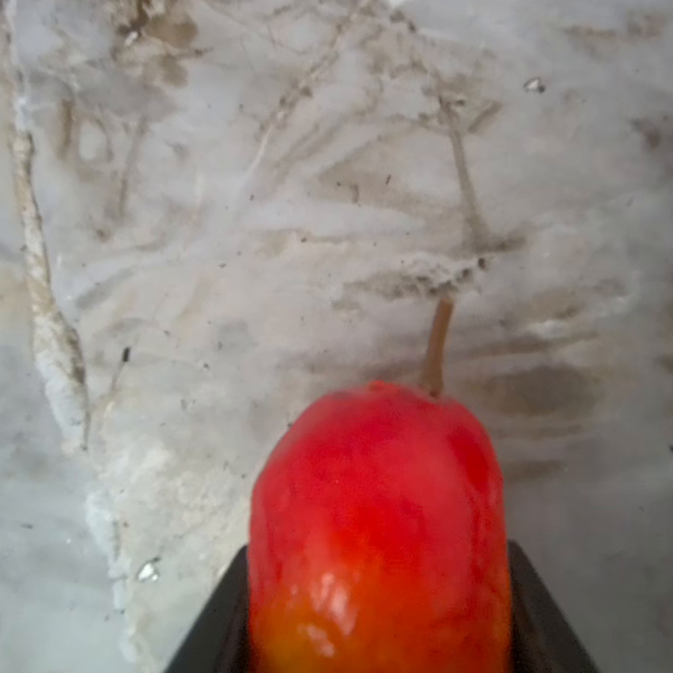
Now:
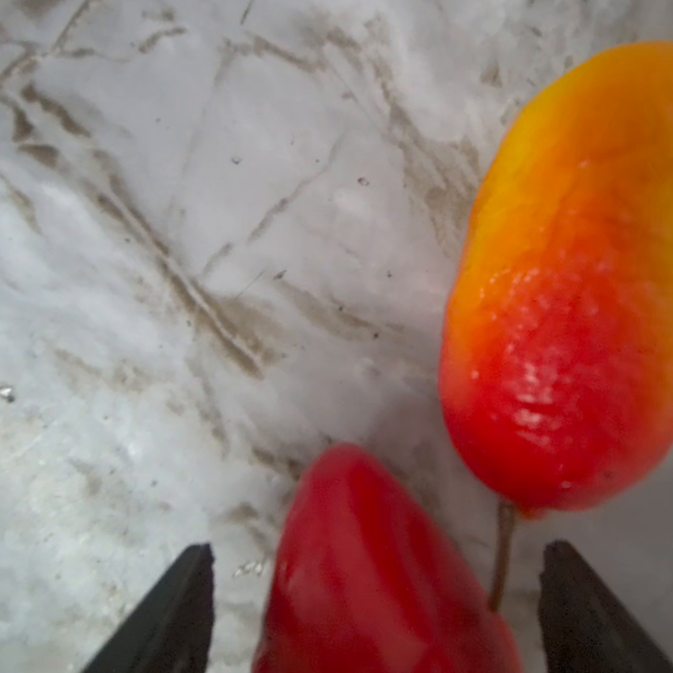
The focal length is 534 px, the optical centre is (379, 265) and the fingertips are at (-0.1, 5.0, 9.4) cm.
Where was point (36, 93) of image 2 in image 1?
out of view
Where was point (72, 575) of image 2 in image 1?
[668, 229]
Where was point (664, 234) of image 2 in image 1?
out of view
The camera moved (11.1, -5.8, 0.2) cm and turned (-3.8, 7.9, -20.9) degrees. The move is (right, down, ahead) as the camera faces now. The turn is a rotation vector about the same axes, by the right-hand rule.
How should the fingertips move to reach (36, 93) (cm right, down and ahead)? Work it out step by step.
In image 1: out of view, so can't triangulate
Depth by eye ≈ 11.8 cm
Right of the camera ≈ -7.6 cm
Down from the camera ≈ -3.6 cm
Offset = (right, down, depth) − fingertips = (-7.6, -3.6, 11.8) − (-0.1, 5.0, 9.4) = (-7.5, -8.6, 2.4) cm
Would closing now pinch that exact spot? no
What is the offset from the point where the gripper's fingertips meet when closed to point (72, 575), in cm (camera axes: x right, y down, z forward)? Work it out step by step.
In image 1: (668, 229)
Lens distortion: small
With the camera's turn undone = (668, 229) rotated by (3.8, -7.9, 20.9) degrees = (581, 284)
Parallax in x = 581 − 72 = 509 px
Pixels from centre = 581 − 379 = 202 px
Depth = (focal length × move right − pixels from centre × move ahead) / parallax = (534 × 11.1 − 202 × 0.2) / 509 = (5927.4 − 40.4) / 509 = 5887 / 509 = 11.6 cm
Right of the camera ≈ -6.7 cm
Down from the camera ≈ 6.3 cm
Offset = (right, down, depth) − fingertips = (-6.7, 6.3, 11.6) − (-0.1, 5.0, 9.4) = (-6.6, 1.3, 2.2) cm
Would closing now pinch that exact spot? no
